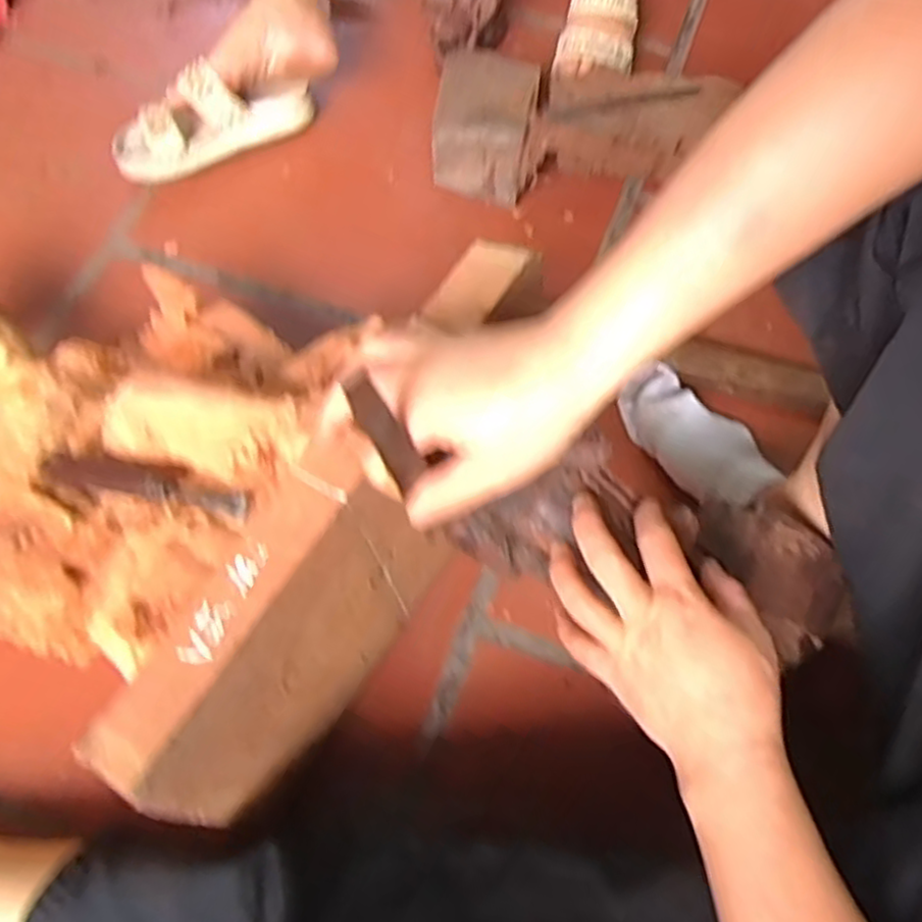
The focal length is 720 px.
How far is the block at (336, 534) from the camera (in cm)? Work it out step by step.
Endpoints: (538, 260), (120, 796)
Real span ≈ 47.9 cm
Span in the image = √((538 − 120)² + (796 − 260)²) = 680 px
Distance from the camera = focal length × real span / span in the image = 720 × 47.9 / 680 = 50.7 cm
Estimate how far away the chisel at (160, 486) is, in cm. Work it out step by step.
Endpoints: (41, 463), (252, 501)
Real span ≈ 14.6 cm
Span in the image = √((252 − 41)² + (501 − 463)²) = 214 px
Distance from the camera = focal length × real span / span in the image = 720 × 14.6 / 214 = 49.1 cm
